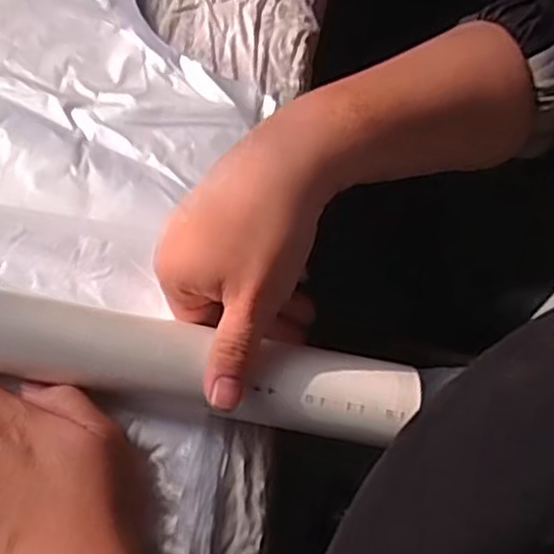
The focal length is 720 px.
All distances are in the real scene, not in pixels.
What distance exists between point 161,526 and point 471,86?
23.6 centimetres

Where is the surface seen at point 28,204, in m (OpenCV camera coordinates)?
(-0.135, -0.039, 0.373)

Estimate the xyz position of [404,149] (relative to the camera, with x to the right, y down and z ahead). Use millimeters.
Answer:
(53, -56, 322)

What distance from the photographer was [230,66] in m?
0.44

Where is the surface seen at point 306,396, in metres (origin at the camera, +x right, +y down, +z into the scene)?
(0.011, 0.053, 0.329)

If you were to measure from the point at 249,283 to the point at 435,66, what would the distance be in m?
0.12

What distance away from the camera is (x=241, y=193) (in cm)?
29.7

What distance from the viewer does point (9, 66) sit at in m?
0.40

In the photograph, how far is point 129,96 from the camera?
0.41 m

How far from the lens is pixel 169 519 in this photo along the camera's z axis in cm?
32.3

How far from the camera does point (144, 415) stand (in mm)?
341

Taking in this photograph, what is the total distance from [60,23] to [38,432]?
0.840ft

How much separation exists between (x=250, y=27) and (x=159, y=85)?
8.1 cm

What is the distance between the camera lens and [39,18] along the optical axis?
422mm

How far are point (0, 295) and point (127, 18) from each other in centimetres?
20.3

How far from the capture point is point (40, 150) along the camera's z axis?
387mm

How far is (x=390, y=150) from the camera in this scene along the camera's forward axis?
31.6 cm
